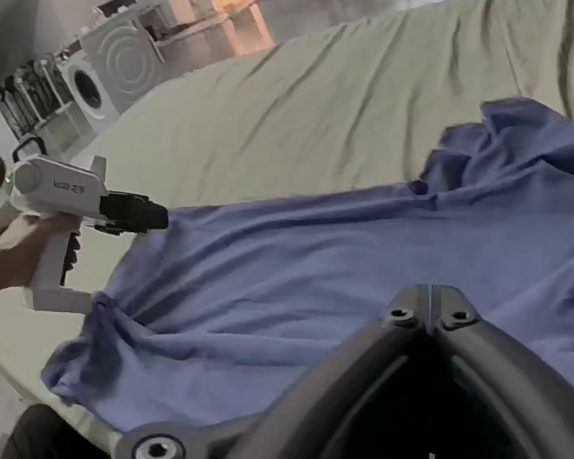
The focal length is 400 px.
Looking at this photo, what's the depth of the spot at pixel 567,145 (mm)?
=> 315 millimetres
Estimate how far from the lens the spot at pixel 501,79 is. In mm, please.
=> 488 millimetres
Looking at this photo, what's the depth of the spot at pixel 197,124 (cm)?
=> 91.6 centimetres
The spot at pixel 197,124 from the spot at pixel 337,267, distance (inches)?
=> 25.2 inches
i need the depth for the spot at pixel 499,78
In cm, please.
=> 49.1 centimetres
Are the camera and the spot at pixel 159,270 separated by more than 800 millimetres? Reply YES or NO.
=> NO
